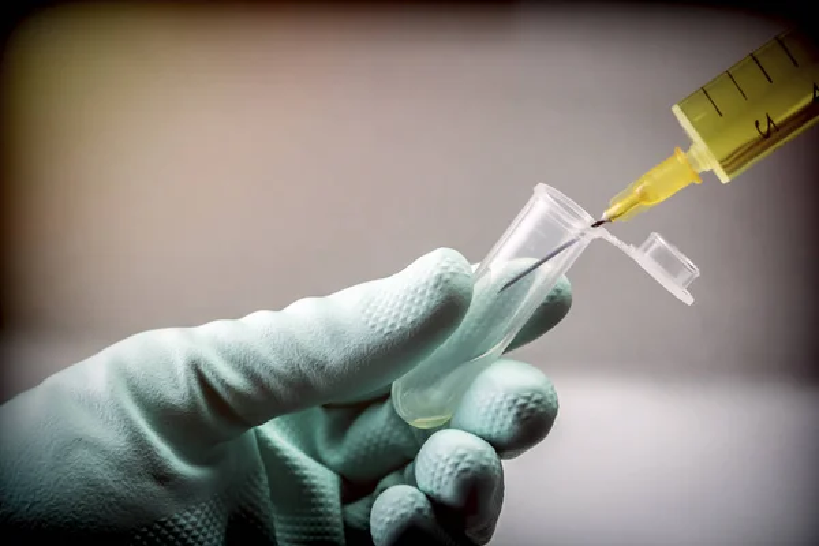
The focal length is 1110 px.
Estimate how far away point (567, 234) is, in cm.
16.5
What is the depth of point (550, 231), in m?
0.166
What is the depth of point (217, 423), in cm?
16.8
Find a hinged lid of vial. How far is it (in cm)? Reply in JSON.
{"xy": [662, 264], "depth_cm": 16.1}
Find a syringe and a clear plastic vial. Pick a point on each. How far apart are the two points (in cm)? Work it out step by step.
Syringe: at (728, 126), depth ≈ 16.1 cm
Clear plastic vial: at (518, 299), depth ≈ 16.7 cm
Gap across the image ≈ 3.9 cm
Depth gap = 16.7 - 16.1 = 0.6 cm
Distance = sqrt(gap across the image^2 + depth gap^2) = sqrt(3.9^2 + 0.6^2) = 3.9 cm
